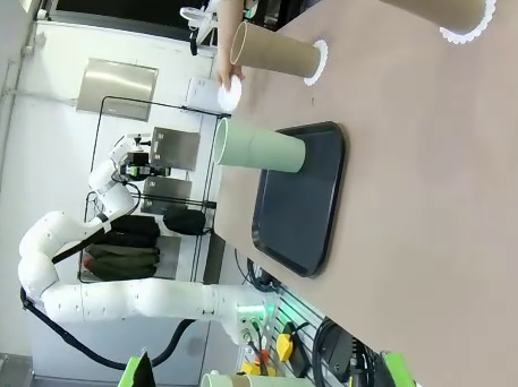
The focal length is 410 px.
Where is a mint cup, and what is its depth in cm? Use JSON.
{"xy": [244, 145], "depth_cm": 68.9}
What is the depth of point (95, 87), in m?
4.075
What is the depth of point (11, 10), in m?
3.213
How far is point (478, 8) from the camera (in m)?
0.338
